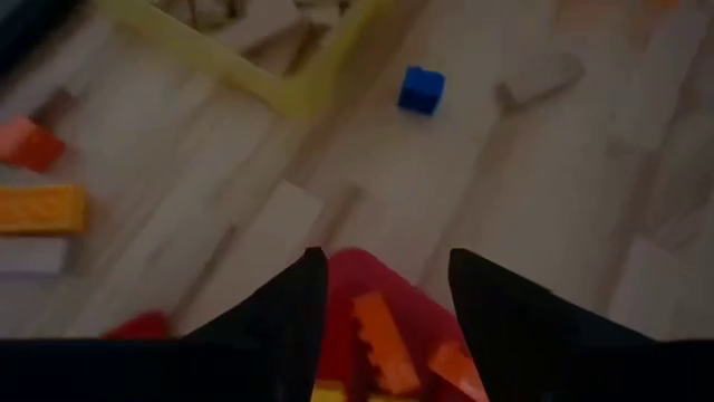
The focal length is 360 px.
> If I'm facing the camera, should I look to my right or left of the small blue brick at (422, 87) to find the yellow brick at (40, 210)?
right
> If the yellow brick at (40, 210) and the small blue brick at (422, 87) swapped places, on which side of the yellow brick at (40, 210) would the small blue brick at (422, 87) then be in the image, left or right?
left
